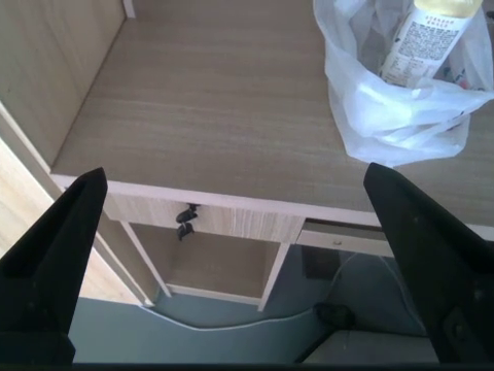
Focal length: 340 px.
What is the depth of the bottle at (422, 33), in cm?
35.9
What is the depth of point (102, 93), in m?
0.458
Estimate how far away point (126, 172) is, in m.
0.390
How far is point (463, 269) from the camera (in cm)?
8.0
